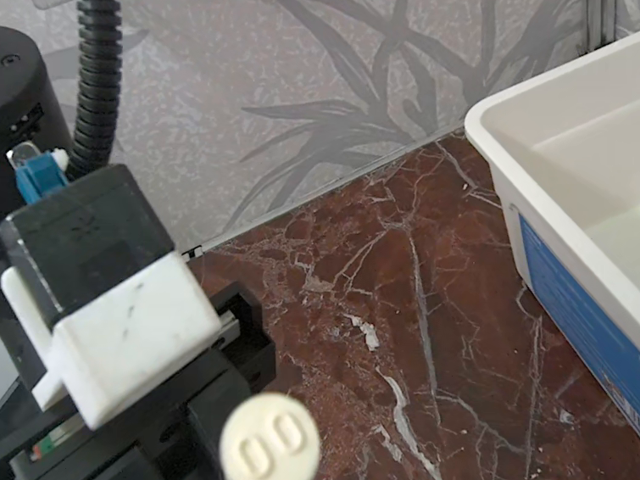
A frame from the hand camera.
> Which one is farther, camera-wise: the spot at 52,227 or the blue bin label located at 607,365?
The blue bin label located at 607,365, I'd say.
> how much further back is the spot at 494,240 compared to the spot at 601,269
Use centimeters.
The spot at 494,240 is farther by 26.9 cm.
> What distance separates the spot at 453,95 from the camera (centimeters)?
Close to 82.1 cm.
